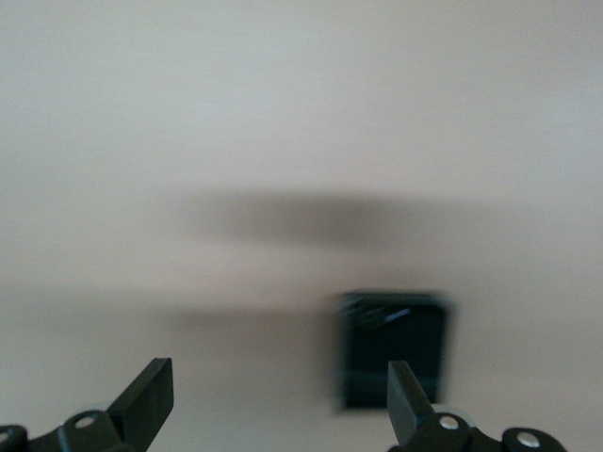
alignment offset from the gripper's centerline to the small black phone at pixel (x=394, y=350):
Right: 0.07 m, down: 0.02 m.
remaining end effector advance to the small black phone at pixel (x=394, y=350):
0.07 m.
